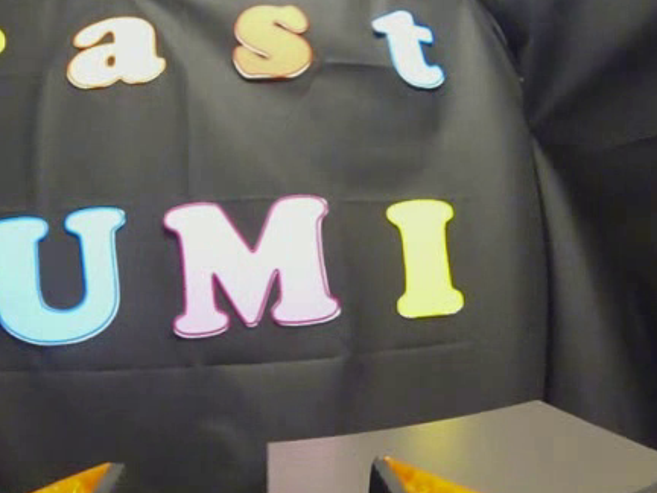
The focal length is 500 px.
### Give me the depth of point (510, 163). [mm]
Roughly 1127 mm.

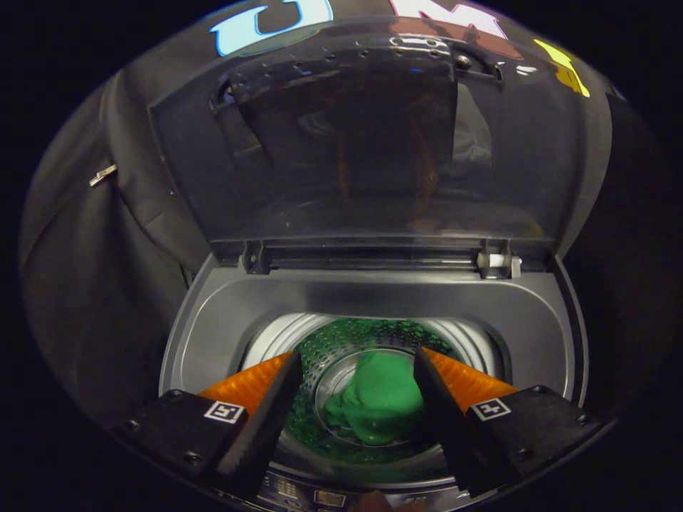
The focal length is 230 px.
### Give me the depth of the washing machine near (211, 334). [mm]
Roughly 209 mm.

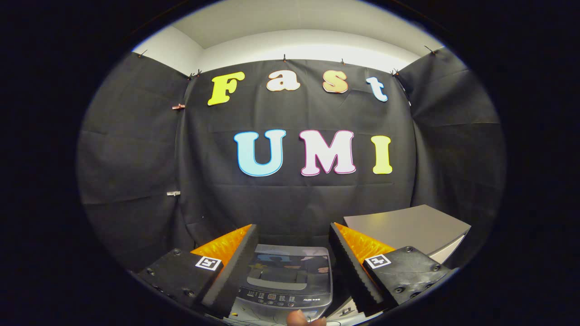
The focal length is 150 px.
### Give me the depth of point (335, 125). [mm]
Roughly 821 mm.

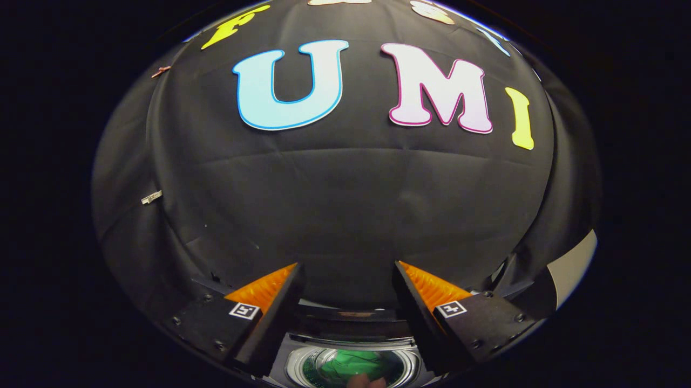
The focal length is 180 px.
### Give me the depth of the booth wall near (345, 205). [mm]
Roughly 549 mm.

